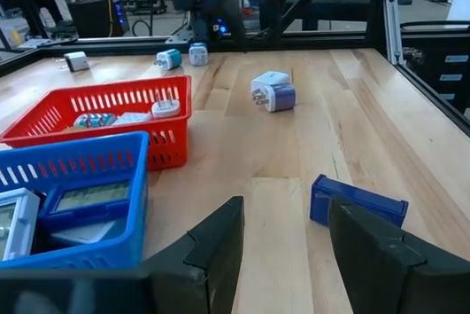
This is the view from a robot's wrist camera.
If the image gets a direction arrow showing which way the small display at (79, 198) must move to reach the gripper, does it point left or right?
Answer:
right
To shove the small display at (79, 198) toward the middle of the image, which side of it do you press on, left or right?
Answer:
left
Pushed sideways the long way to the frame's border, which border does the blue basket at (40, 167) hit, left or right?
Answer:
right
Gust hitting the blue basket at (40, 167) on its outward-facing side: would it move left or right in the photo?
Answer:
right
